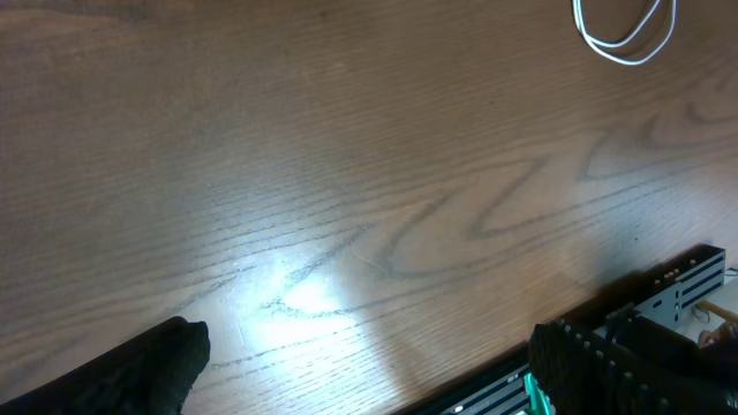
Along the viewing direction, how far away is the point at (291, 319)? No need to be exact.
31 cm
For this image, is the camera closer to the point at (703, 178) or not, when compared with the point at (617, 369)? Answer yes or no.
no
What distance separates the point at (362, 118) from the camera? No need to be exact.
29 cm
From the camera's point of view, is the point at (204, 32) more than 10 cm away? Answer yes or no.
yes
What depth would a depth sensor at the camera report for the point at (83, 239)? No need to be exact.
24 cm
Tell me how far it is between the point at (166, 211) and the point at (204, 32). No need to be exact.
12 cm
The point at (703, 178) from the point at (617, 369), distance? No need to be exact.
55 cm
